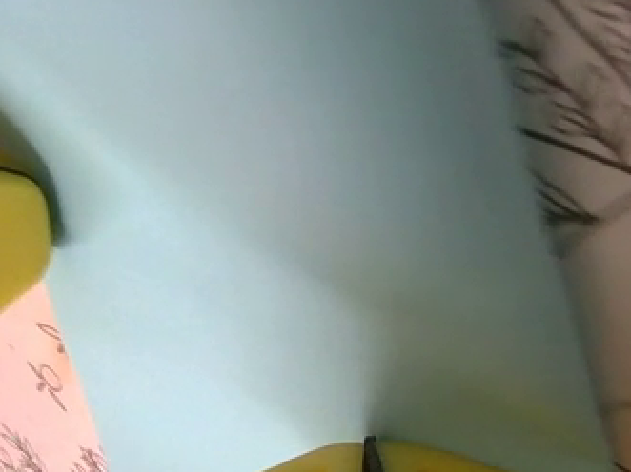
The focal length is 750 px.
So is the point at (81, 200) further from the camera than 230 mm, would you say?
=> Nope
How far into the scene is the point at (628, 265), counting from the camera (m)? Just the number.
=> 0.063
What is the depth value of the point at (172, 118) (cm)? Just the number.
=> 8.8
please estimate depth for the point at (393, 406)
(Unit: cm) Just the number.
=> 8.7
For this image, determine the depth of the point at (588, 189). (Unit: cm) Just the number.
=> 6.2
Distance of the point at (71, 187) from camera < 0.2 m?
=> Yep
